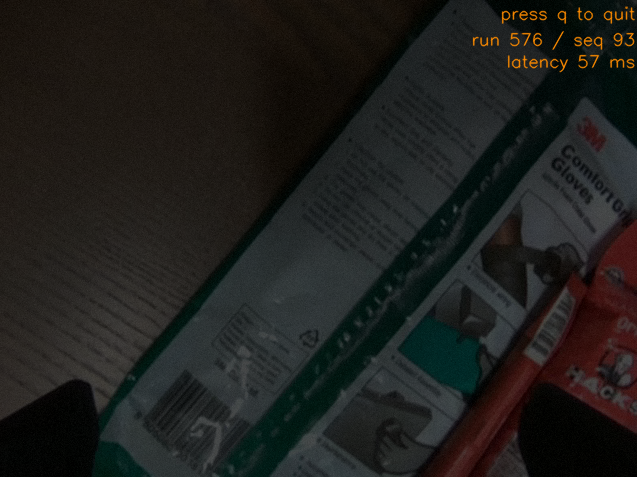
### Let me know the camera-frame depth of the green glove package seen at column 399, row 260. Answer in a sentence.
The depth of the green glove package seen at column 399, row 260 is 0.215 m.

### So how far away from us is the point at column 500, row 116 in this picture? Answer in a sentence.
The point at column 500, row 116 sits 0.214 m from the camera.

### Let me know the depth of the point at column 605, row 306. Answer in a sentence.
From the viewpoint of this photo, the point at column 605, row 306 is 0.220 m away.

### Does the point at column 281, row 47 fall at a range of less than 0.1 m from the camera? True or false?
false

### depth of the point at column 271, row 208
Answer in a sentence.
The picture puts the point at column 271, row 208 at a depth of 0.223 m.

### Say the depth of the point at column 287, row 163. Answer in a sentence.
The picture puts the point at column 287, row 163 at a depth of 0.222 m.

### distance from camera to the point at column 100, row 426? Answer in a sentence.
From where the picture was taken, the point at column 100, row 426 is about 0.218 m away.

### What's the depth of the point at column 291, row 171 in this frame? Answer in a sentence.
The point at column 291, row 171 is at a depth of 0.223 m.

